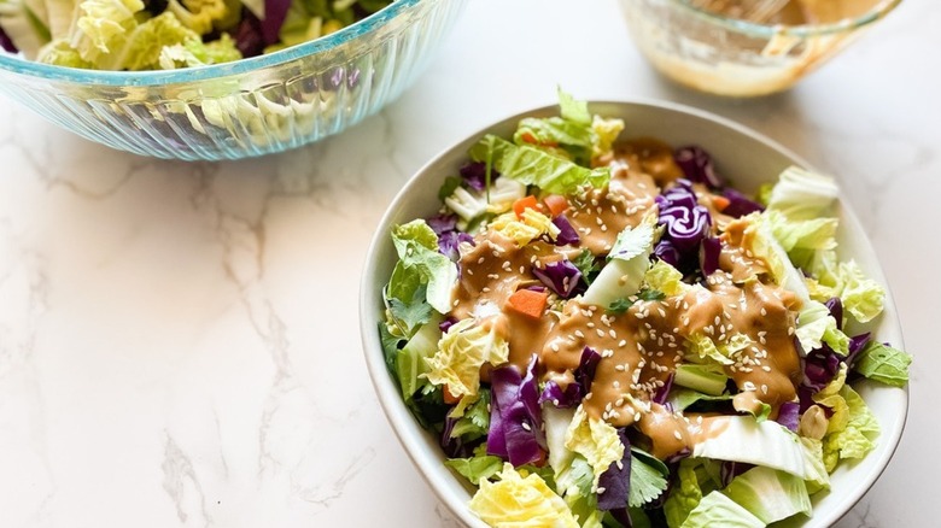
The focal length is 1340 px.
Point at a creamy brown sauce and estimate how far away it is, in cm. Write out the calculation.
Position in the image: (643, 323)
Endpoints: (462, 253), (798, 364)
Span in pixels = √((798 − 462)² + (364 − 253)²) = 354 px
Physical span ≈ 13.0 cm
Distance from the camera = focal length × physical span / span in pixels = 1340 × 13.0 / 354 = 49.2 cm
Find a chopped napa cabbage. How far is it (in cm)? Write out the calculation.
Position in the image: (538, 166)
Endpoints: (471, 148), (606, 185)
Span in pixels = √((606 − 471)² + (185 − 148)²) = 140 px
Physical span ≈ 5.5 cm
Distance from the camera = focal length × physical span / span in pixels = 1340 × 5.5 / 140 = 52.6 cm
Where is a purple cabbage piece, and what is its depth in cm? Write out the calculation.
Position in the image: (515, 416)
Endpoints: (512, 365), (519, 465)
Span in pixels = √((519 − 512)² + (465 − 365)²) = 100 px
Physical span ≈ 3.6 cm
Distance from the camera = focal length × physical span / span in pixels = 1340 × 3.6 / 100 = 48.2 cm
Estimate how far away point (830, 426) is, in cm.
49.3
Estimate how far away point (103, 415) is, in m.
0.531
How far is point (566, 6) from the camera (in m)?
0.652
